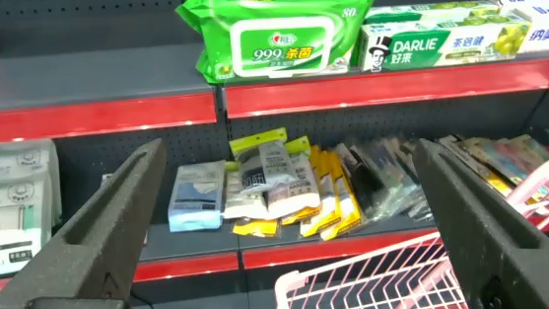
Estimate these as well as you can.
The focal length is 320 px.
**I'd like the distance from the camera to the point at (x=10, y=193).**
69.2 cm

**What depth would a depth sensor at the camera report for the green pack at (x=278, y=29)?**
35.2 cm

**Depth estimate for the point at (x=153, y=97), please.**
39.9 cm

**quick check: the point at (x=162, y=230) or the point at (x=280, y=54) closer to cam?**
the point at (x=280, y=54)

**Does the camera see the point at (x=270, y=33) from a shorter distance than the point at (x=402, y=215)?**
yes

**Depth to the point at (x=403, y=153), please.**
92.2 cm

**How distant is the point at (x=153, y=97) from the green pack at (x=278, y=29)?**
17.4 cm

